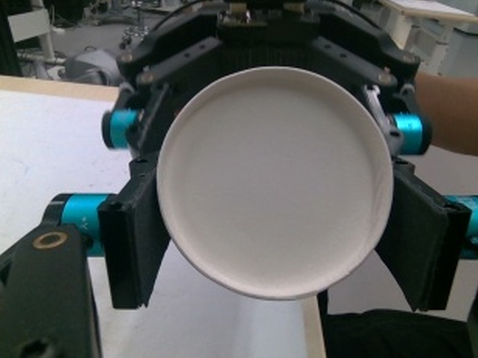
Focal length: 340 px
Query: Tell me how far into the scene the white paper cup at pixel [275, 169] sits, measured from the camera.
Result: Approximately 8.0 cm.
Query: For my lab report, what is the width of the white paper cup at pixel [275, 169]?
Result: Best guess: 5.3 cm.
